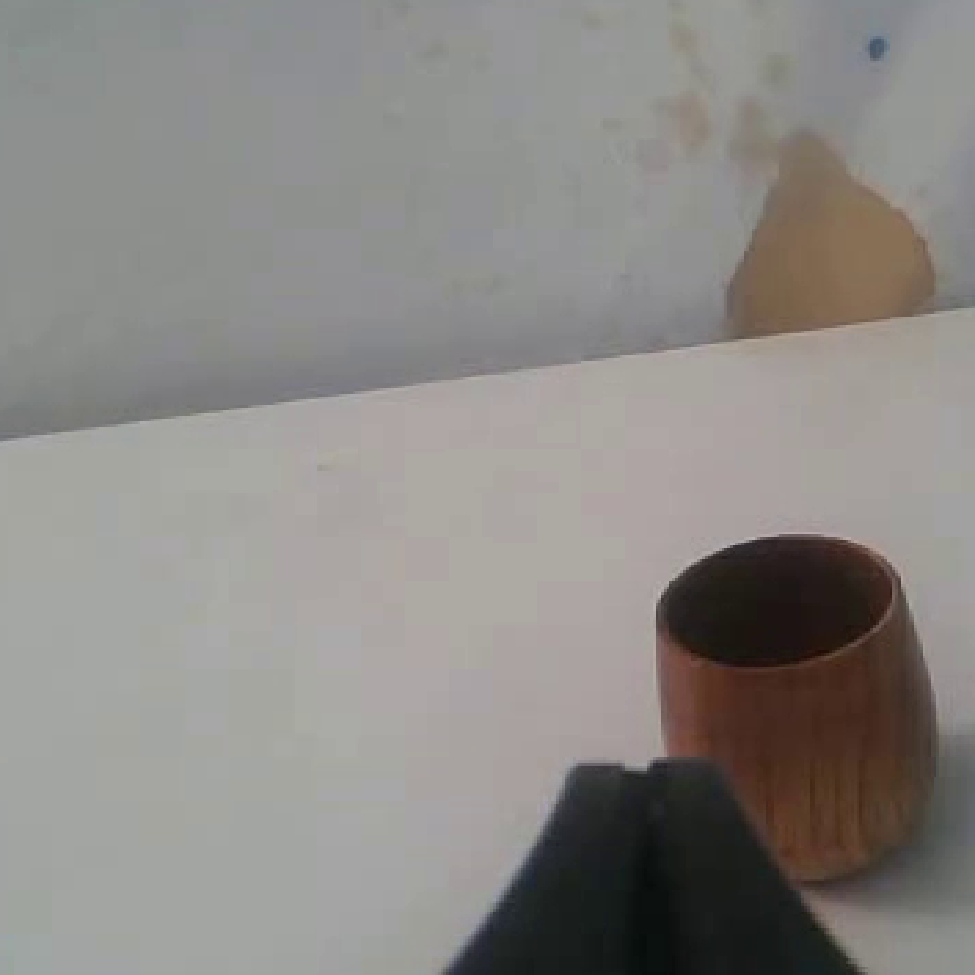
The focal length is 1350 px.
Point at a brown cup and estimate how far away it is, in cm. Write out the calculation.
Pixel: (800, 695)
Endpoints: (762, 538), (830, 881)
Size in the image = √((830 − 762)² + (881 − 538)²) = 350 px
Physical size ≈ 9.1 cm
Distance from the camera = focal length × physical size / size in the image = 1350 × 9.1 / 350 = 35.1 cm
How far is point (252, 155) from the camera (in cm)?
72.1
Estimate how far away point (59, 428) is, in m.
0.817
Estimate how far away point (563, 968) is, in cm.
8.2
